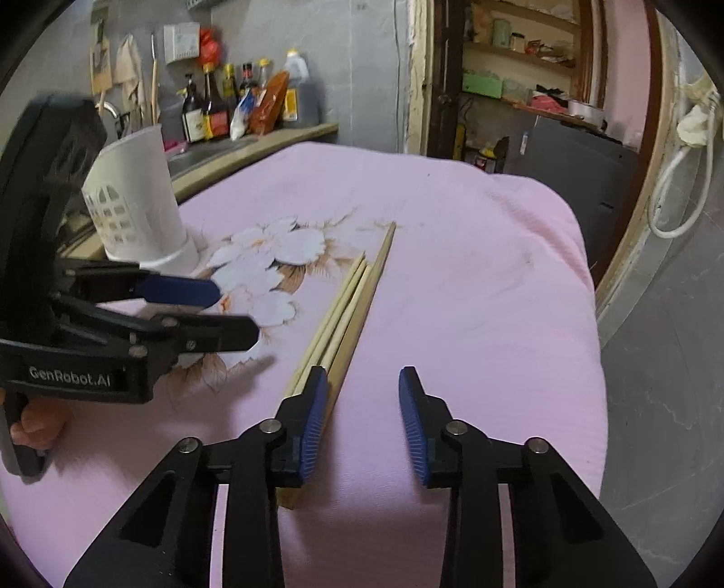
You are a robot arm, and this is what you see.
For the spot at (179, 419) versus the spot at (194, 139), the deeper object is the spot at (194, 139).
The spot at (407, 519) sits 0.09 m from the camera.
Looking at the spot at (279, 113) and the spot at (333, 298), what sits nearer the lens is the spot at (333, 298).
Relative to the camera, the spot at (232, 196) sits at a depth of 0.32 m.
